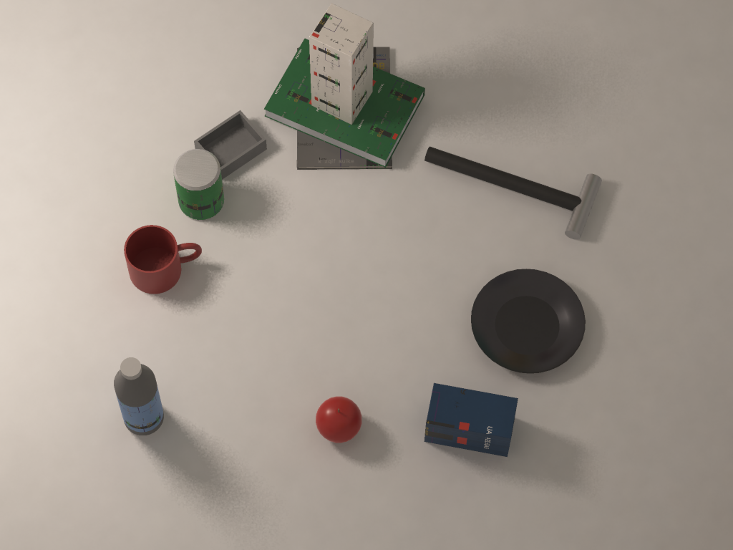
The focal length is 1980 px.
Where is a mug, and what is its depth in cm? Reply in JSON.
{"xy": [156, 258], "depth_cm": 315.3}
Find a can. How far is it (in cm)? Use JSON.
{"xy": [199, 184], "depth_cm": 309.1}
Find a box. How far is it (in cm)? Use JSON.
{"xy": [470, 420], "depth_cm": 295.7}
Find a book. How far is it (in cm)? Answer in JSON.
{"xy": [369, 125], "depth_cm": 322.5}
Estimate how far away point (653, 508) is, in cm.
298.4
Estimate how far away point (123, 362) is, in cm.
286.6
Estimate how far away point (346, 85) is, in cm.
312.2
